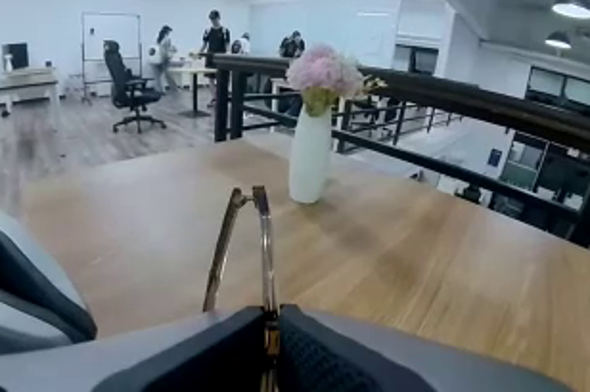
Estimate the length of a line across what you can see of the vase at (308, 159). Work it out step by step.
True size ≈ 16.6 cm
Endpoints: (302, 201), (316, 116)
Apparent size = sqrt((316 - 302)^2 + (201 - 116)^2) = 86 px
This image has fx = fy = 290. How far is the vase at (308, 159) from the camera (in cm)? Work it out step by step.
Depth = focal length * true size / apparent size = 290 * 16.6 / 86 = 56.0 cm
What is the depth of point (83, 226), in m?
0.421
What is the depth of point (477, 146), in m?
5.201
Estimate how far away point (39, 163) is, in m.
2.430
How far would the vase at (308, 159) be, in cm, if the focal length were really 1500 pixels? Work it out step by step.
Depth = focal length * true size / apparent size = 1500 * 16.6 / 86 = 289.5 cm
